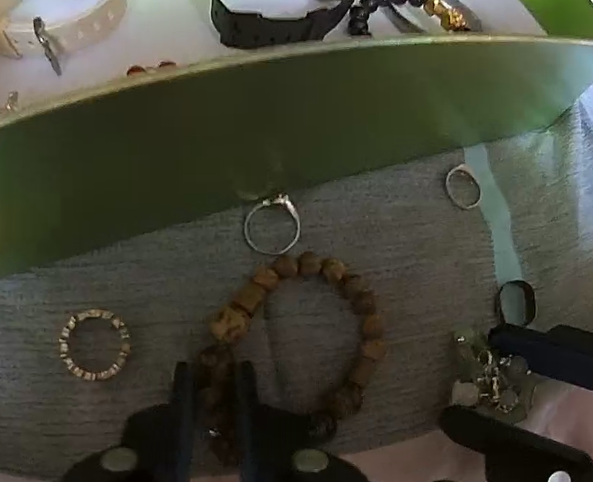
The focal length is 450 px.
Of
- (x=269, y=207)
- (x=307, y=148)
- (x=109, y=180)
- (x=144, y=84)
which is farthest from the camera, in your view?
(x=269, y=207)

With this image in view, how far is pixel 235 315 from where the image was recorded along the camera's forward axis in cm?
12.9

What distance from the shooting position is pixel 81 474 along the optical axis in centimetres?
6.5

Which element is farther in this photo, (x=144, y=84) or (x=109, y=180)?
(x=109, y=180)

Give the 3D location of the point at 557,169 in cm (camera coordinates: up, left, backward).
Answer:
(3.7, -13.5, -19.7)

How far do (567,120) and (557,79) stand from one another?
0.07 m

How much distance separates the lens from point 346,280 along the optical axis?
0.14 metres

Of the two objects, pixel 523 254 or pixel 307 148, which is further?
pixel 523 254

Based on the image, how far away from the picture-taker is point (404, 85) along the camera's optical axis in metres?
0.11

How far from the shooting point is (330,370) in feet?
0.44

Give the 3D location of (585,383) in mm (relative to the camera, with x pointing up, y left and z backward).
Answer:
(-45, -102, -124)

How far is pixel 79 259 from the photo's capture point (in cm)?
12.8

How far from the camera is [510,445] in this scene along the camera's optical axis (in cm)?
11.0

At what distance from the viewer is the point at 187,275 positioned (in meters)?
0.14

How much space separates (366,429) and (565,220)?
14.0 cm

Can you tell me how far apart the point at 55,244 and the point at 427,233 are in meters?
0.13

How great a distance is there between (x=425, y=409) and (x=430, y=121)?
9.6 centimetres
